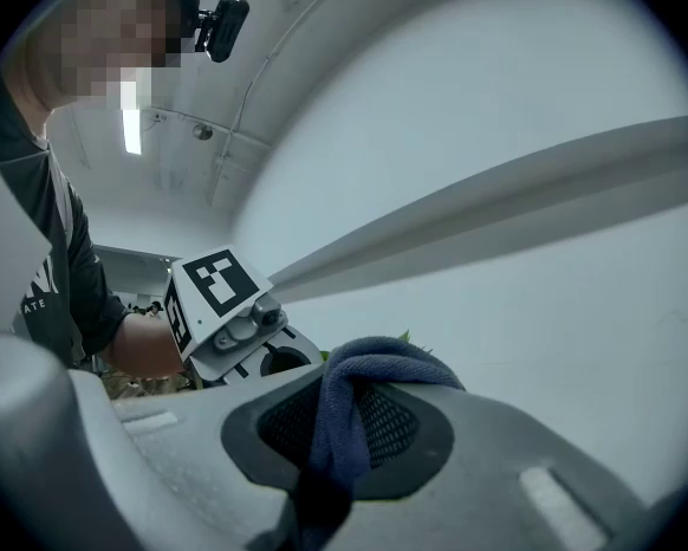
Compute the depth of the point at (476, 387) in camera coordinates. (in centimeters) 36.5cm
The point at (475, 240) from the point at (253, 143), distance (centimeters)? 215.8cm
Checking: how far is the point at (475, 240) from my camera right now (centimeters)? 42.5cm
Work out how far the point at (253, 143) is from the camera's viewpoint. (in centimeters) 153.0cm
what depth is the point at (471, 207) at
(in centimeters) 42.8cm
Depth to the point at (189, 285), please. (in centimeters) 10.9cm
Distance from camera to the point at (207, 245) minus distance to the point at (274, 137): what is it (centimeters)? 74.0cm
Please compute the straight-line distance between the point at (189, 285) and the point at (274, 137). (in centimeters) 213.3cm
